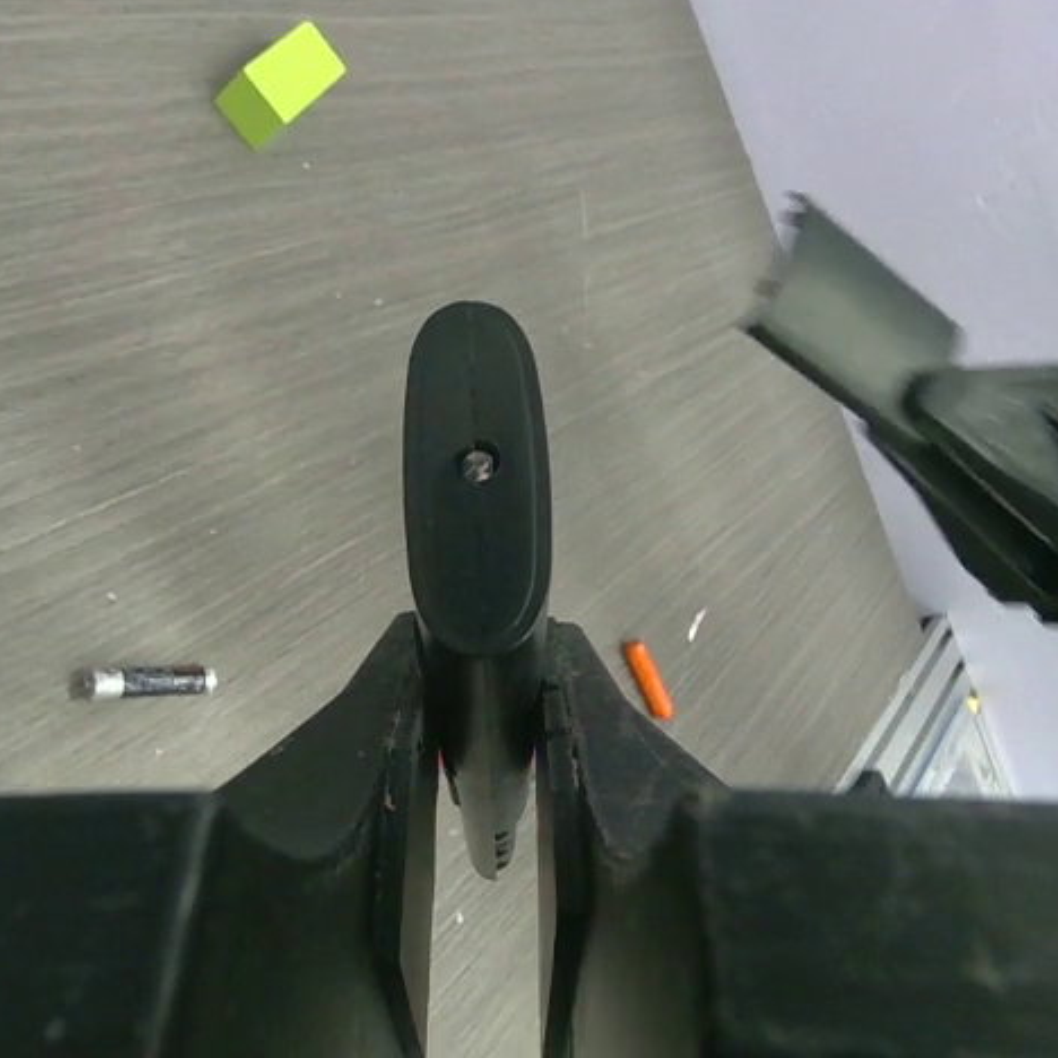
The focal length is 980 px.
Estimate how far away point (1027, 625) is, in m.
0.762
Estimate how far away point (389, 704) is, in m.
0.103
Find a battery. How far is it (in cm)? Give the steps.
Position in the image: (116, 683)
Endpoints: (73, 684), (215, 680)
Size in pixels = sqrt((215 - 73)**2 + (684 - 680)**2) = 142 px
Real size ~ 4.4 cm
Distance = focal length * real size / size in pixels = 980 * 4.4 / 142 = 30.4 cm
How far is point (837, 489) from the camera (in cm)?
71.5
